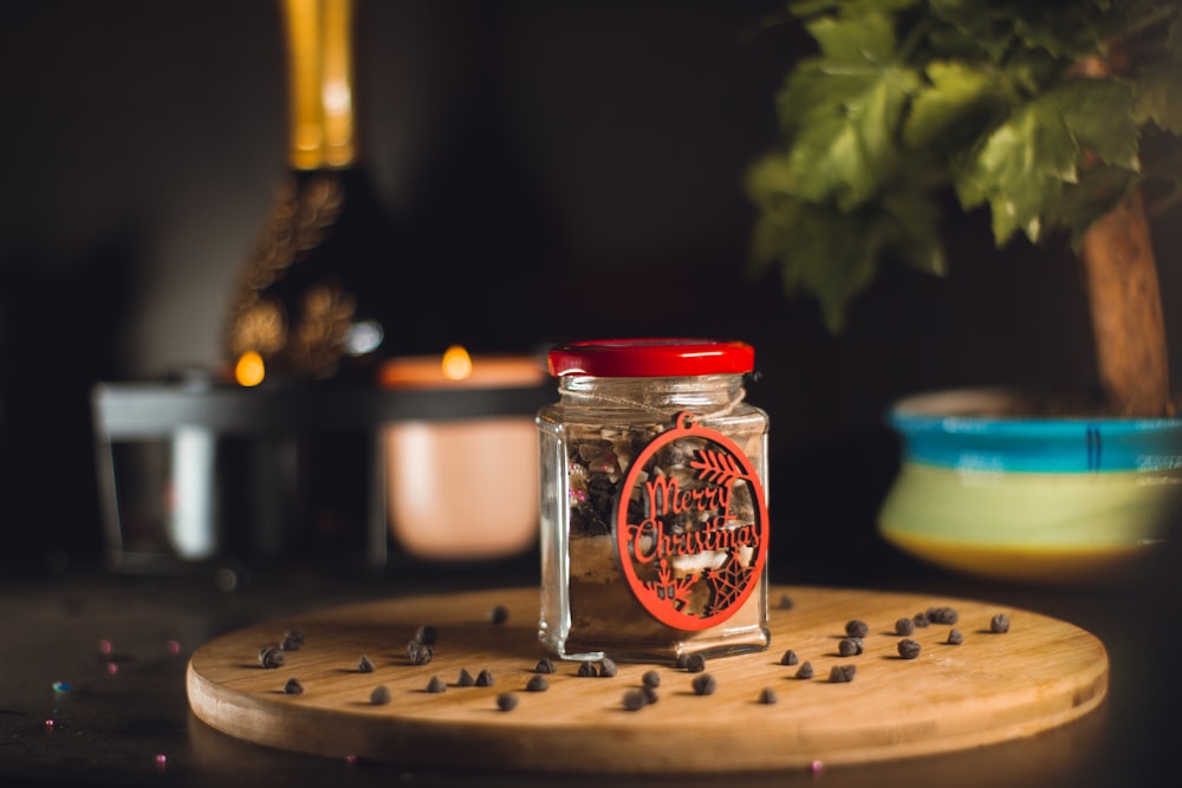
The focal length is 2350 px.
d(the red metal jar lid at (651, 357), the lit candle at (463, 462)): 27.0 cm
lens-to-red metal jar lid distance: 71.4 cm
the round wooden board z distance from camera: 65.0 cm
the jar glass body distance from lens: 72.6 cm
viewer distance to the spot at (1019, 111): 81.2 cm
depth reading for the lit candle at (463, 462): 97.1 cm
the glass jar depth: 72.0 cm
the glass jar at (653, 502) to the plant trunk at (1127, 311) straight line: 27.6 cm
